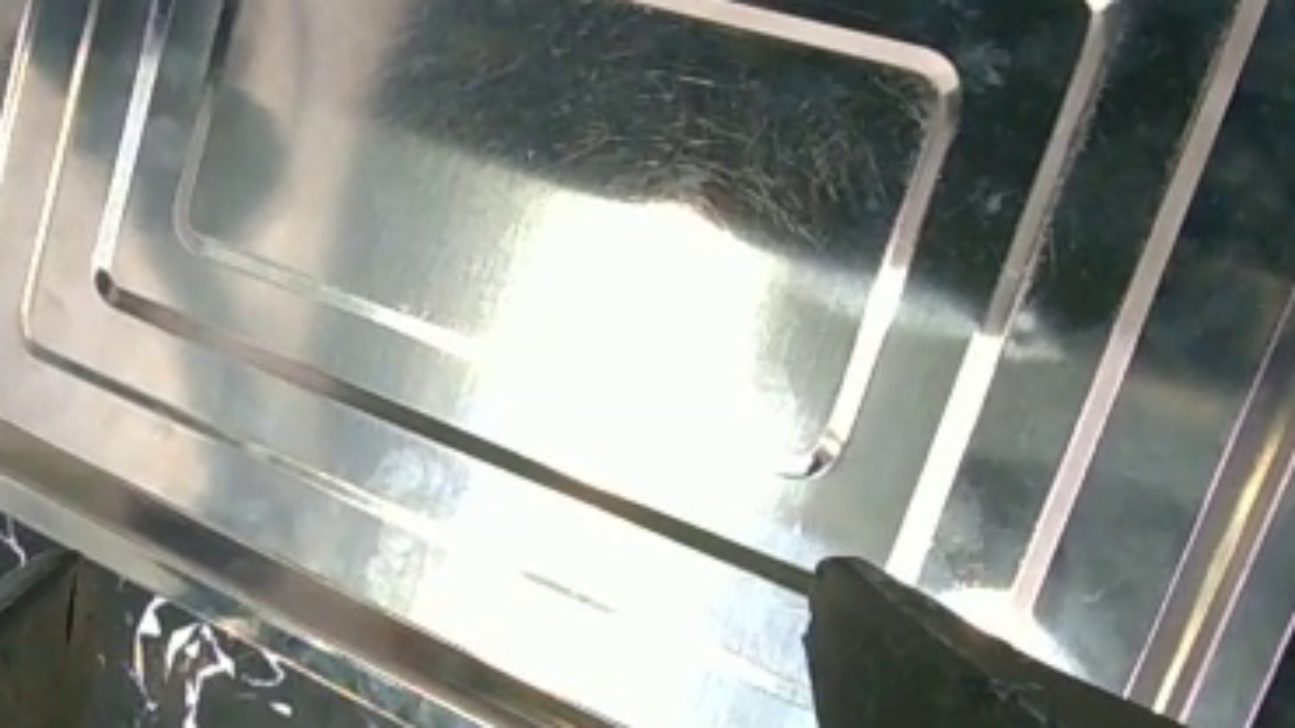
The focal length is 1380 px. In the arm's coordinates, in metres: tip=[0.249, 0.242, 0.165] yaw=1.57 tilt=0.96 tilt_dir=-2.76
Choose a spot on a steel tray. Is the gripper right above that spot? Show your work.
Steel tray: pixel (649, 85)
Going straight down, the gripper lands at: (808, 492)
Error right in the picture ≈ -0.032 m
Error up in the picture ≈ 0.087 m
Picture right, in the arm's axes = (cos(yaw), sin(yaw)) = (cos(1.57), sin(1.57)) = (0.001, 1.000)
Picture up, in the arm's axes = (-sin(yaw), cos(yaw)) = (-1.000, 0.001)
Move = error right × picture right + error up × picture up = -0.032 × (0.001, 1.000) + 0.087 × (-1.000, 0.001) = (-0.087, -0.032) m
Goal = tip + move = (0.249, 0.242) + (-0.087, -0.032) = (0.162, 0.210) m
Length of the move = √((-0.087)² + (-0.032)²) = 0.093 m
Lined up (within 0.02 m)? 0.093 ≥ 0.02, so no
